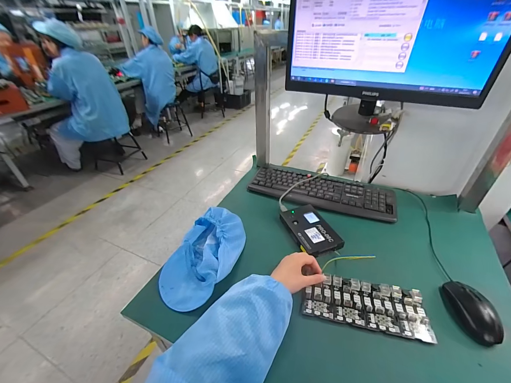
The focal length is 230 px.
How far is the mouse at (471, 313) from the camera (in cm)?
44.2
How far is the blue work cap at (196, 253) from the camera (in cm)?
55.5
